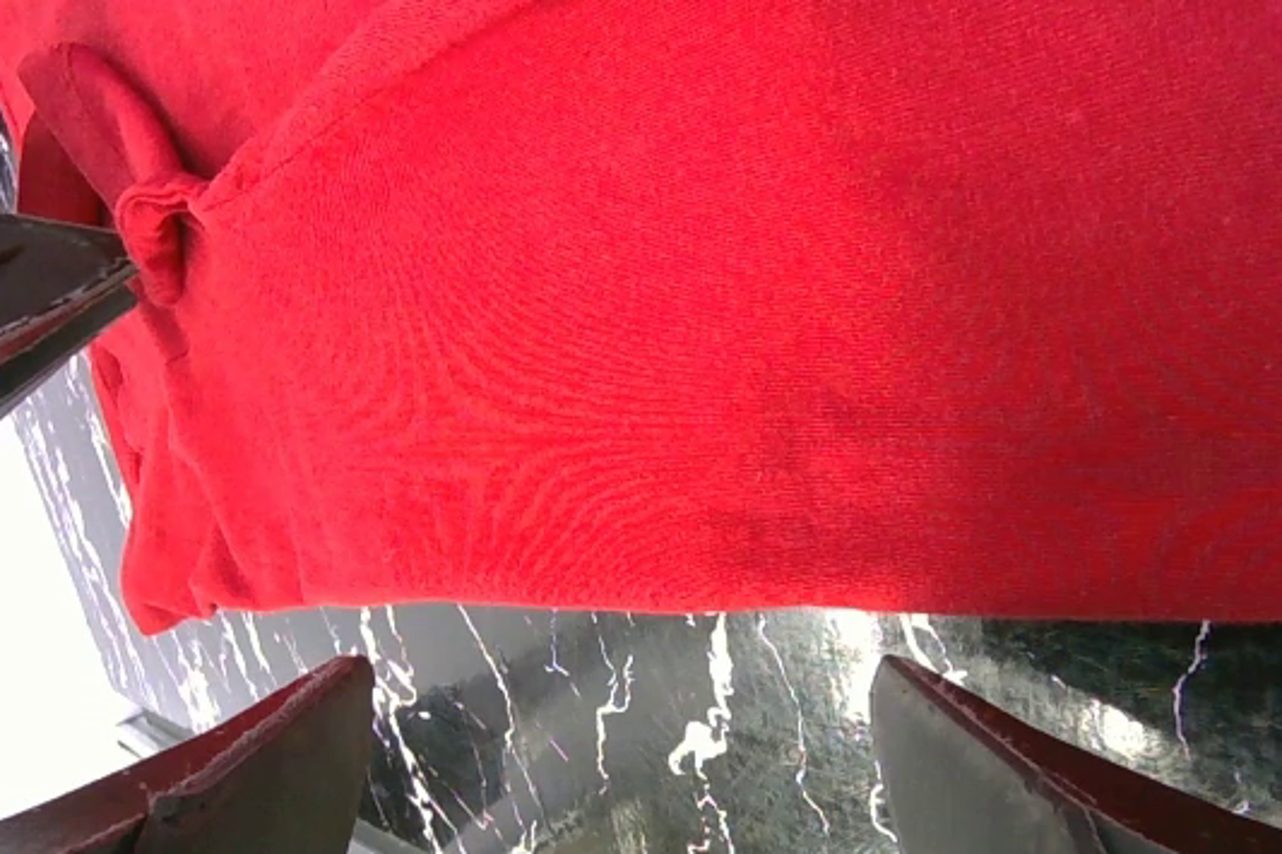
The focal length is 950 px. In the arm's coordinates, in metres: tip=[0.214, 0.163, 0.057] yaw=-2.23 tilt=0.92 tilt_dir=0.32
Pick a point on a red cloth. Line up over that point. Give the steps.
Red cloth: pixel (612, 289)
Spot straight below the gripper: (774, 607)
Offset right in the picture: about -0.045 m
Offset up in the picture: about 0.053 m
Picture right, in the arm's axes = (cos(yaw), sin(yaw)) = (cos(-2.23), sin(-2.23)) = (-0.612, -0.790)
Picture up, in the arm's axes = (-sin(yaw), cos(yaw)) = (0.790, -0.612)
Move = offset right * picture right + offset up * picture up = -0.045 * (-0.612, -0.790) + 0.053 * (0.790, -0.612) = (0.069, 0.003) m
New position = tip + move = (0.214, 0.163) + (0.069, 0.003) = (0.283, 0.166) m
Length of the move = sqrt(0.069^2 + 0.003^2) = 0.069 m
Lined up before the move (within 0.02 m)? 0.069 >= 0.02, so no
